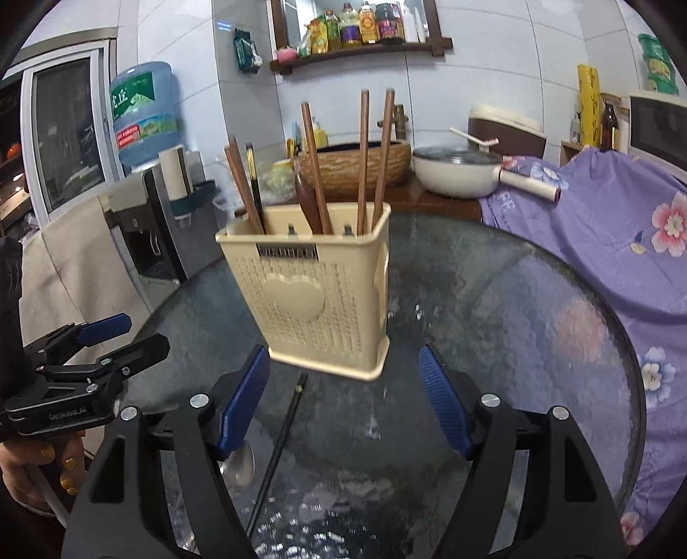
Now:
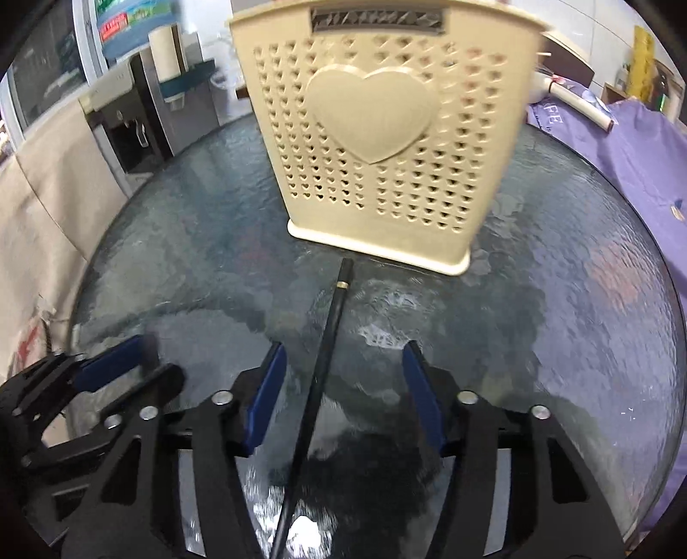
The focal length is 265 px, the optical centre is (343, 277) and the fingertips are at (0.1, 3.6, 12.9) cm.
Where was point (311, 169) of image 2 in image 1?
[275, 324]
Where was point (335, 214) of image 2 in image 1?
[293, 347]
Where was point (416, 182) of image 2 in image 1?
[329, 332]
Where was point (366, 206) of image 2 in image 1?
[308, 344]
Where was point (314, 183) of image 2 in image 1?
[278, 331]
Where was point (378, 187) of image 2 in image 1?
[311, 335]
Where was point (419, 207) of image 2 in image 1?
[336, 344]
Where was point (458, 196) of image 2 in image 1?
[353, 337]
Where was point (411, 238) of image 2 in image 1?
[338, 360]
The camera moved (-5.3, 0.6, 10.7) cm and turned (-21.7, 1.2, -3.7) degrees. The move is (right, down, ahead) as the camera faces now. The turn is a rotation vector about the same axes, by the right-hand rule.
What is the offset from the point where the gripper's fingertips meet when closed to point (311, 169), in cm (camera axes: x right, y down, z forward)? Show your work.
In image 1: (275, 324)
Lens distortion: too large to triangulate
Depth by eye ≈ 14.0 cm
Right of the camera ≈ -1.8 cm
Down from the camera ≈ -6.1 cm
From the fingertips = (right, down, depth) - fingertips = (-1.8, -6.1, 14.0) - (0.1, 3.6, 12.9) = (-1.9, -9.7, 1.1) cm
Is that point where the fingertips would close? no
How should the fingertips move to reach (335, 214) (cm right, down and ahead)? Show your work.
In image 1: (293, 347)
Lens distortion: small
With the camera's turn undone = (293, 347) rotated by (21.7, -1.2, 3.7) degrees = (287, 242)
Parallax in x = 287 - 335 = -48 px
Pixels from centre = 287 - 343 = -56 px
Depth = (focal length × move right - pixels from centre × move ahead) / parallax = (265 × (-5.3) - (-56) × 10.7) / (-48) = (-1404.5 - (-599.2)) / (-48) = -805.3 / (-48) = 16.8 cm
Right of the camera = (x - centre x) × depth / focal length = (335 - 343) × 16.8 / 265 = -0.5 cm
Down from the camera = (y - centre y) × depth / focal length = (214 - 277) × 16.8 / 265 = -4.0 cm
From the fingertips = (right, down, depth) - fingertips = (-0.5, -4.0, 16.8) - (0.1, 3.6, 12.9) = (-0.6, -7.6, 3.9) cm
Is that point where the fingertips would close? no
